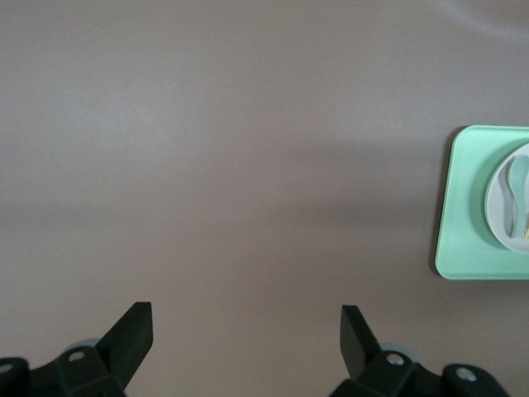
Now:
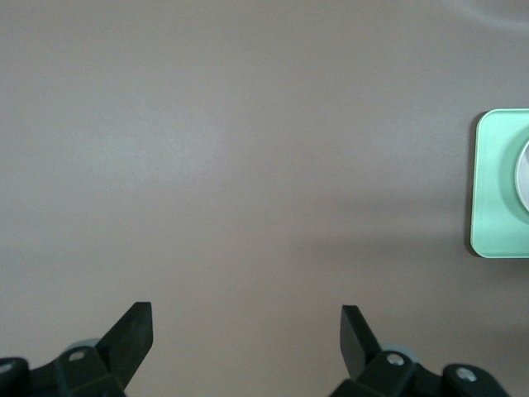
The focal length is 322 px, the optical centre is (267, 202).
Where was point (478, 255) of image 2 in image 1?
[439, 274]
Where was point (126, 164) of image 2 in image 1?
[59, 168]
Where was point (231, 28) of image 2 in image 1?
[184, 11]
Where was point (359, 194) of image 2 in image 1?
[324, 211]
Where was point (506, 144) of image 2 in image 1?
[480, 162]
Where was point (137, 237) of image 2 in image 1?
[76, 251]
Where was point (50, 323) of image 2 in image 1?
out of view
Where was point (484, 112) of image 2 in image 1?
[462, 127]
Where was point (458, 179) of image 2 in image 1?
[428, 197]
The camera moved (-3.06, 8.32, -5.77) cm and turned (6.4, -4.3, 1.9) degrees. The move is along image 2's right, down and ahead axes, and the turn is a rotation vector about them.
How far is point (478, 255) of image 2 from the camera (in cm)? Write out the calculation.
Match in image 1: (439, 274)
Lens distortion: small
With the camera's turn undone = (439, 274) rotated by (-6.4, 4.3, -1.9) degrees = (481, 311)
Disparity in y = 311 - 255 = 56 px
Pixels from centre = 311 - 202 = 109 px
Depth = (focal length · move down - pixels from centre · move ahead) / disparity = (322 · 8.32 - 109 · (-5.77)) / 56 = (2679.04 - (-628.93)) / 56 = 3307.97 / 56 = 59.1 cm
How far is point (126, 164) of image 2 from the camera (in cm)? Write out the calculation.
Match in image 1: (59, 168)
Lens distortion: small
With the camera's turn undone = (59, 168) rotated by (-6.4, 4.3, -1.9) degrees = (92, 211)
Disparity in y = 211 - 164 = 47 px
Pixels from centre = 211 - 202 = 9 px
Depth = (focal length · move down - pixels from centre · move ahead) / disparity = (322 · 8.32 - 9 · (-5.77)) / 47 = (2679.04 - (-51.93)) / 47 = 2730.97 / 47 = 58.1 cm
